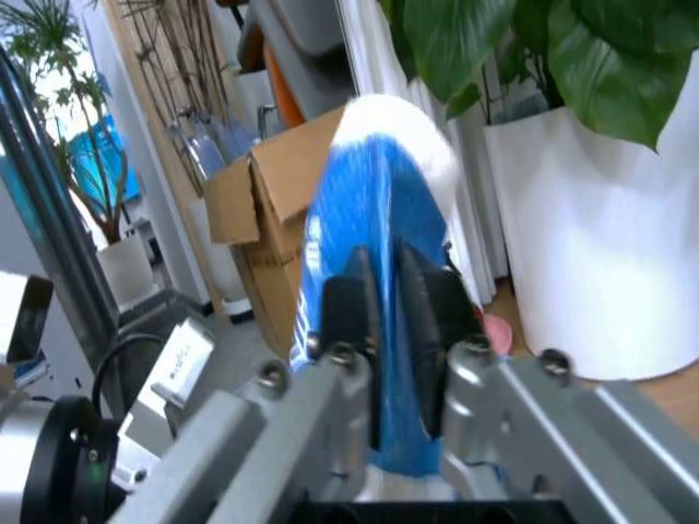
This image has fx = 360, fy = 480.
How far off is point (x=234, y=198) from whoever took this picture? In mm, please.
1037mm.
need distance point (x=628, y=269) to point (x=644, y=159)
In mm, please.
143mm.
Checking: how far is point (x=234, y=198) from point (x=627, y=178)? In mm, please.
922mm.
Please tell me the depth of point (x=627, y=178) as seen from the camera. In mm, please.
576mm.
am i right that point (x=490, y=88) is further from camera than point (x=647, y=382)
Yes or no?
Yes.
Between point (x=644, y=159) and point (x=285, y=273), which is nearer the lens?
Point (x=644, y=159).
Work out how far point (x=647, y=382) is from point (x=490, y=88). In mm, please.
536mm.
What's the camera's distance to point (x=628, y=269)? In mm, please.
612mm.
